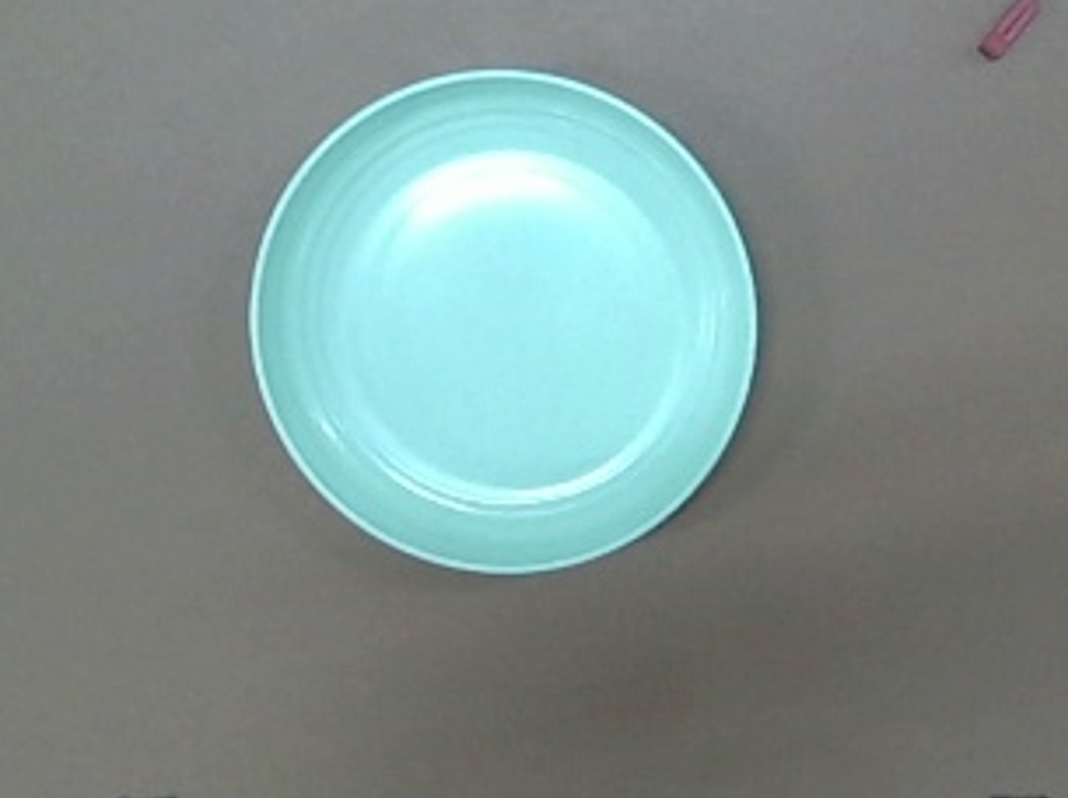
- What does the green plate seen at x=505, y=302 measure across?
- 197 mm.
